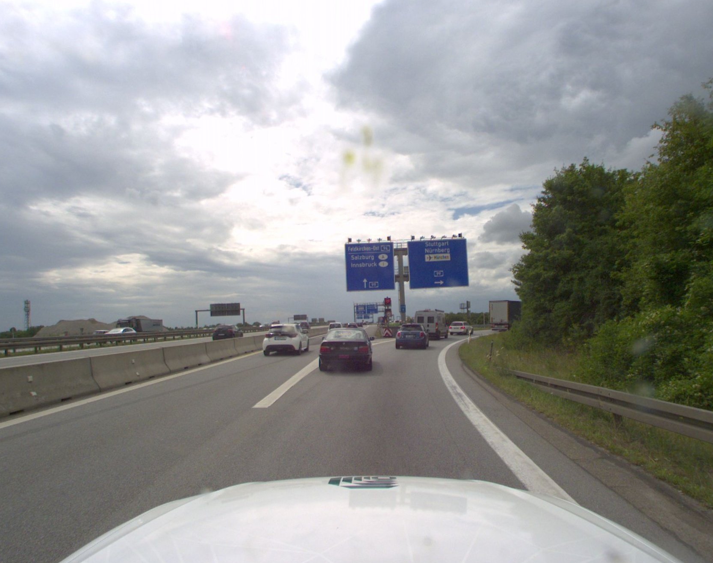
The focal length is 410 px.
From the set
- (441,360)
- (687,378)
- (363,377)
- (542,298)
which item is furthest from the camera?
(542,298)

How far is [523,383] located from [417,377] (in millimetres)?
3028

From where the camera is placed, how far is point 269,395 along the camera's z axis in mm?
8604

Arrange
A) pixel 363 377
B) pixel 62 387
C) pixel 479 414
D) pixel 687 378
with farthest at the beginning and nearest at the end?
pixel 363 377, pixel 62 387, pixel 687 378, pixel 479 414

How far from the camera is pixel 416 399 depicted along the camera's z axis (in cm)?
790

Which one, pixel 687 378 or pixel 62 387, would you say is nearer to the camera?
pixel 687 378

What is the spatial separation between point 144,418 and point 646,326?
418 inches

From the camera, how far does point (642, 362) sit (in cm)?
961

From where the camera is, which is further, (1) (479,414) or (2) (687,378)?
(2) (687,378)

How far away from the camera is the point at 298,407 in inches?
289

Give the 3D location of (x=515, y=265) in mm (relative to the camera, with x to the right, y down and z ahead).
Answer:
(8231, -739, 21593)

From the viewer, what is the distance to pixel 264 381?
1071 cm

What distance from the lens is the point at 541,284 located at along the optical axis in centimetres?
2019

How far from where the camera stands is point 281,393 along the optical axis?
8841 mm

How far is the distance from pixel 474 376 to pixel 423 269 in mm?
38476

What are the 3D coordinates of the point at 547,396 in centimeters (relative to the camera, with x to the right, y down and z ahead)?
(338, 201, 718)

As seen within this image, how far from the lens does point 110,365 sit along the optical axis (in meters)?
10.2

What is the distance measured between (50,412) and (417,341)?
17665 millimetres

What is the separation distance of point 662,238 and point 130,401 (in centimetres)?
1420

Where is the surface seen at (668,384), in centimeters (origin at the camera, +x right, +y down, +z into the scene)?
(598, 196, 780)

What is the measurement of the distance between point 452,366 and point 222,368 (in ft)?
25.9

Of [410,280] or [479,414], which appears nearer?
[479,414]

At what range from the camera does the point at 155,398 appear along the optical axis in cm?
853
